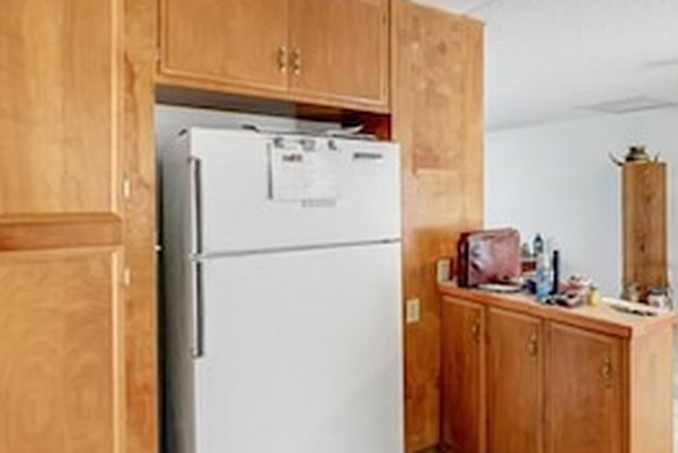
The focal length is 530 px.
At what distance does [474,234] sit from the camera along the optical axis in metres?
2.51

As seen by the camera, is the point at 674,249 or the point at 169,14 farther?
the point at 674,249

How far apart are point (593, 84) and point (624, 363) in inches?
125

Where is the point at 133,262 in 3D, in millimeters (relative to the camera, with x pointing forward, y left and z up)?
(1951, 552, -104)

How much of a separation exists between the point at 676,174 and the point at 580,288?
3.62 metres

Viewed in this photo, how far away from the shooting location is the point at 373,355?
2316 mm

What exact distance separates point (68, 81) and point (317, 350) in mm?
1159

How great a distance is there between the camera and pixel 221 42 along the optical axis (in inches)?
86.2

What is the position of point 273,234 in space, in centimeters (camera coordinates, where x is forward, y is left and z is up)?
(212, 18, -2)

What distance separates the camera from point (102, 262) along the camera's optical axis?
188 centimetres

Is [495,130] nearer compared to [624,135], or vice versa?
[624,135]

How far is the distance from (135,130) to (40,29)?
1.09 ft

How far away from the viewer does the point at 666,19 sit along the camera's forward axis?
2.44 metres

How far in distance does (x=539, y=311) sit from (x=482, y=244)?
561mm

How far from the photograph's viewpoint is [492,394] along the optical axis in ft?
7.65

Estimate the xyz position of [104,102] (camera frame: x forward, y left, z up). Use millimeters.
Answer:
(1857, 603, 367)

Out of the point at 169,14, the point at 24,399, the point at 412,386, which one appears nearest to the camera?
the point at 24,399

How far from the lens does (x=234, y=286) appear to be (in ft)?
6.82

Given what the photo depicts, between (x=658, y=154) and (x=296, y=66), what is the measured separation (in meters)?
4.27

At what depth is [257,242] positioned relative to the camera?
6.90 feet

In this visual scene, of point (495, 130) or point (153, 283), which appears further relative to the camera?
point (495, 130)

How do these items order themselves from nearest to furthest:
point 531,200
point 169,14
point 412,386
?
point 169,14, point 412,386, point 531,200

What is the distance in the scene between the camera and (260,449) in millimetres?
2134
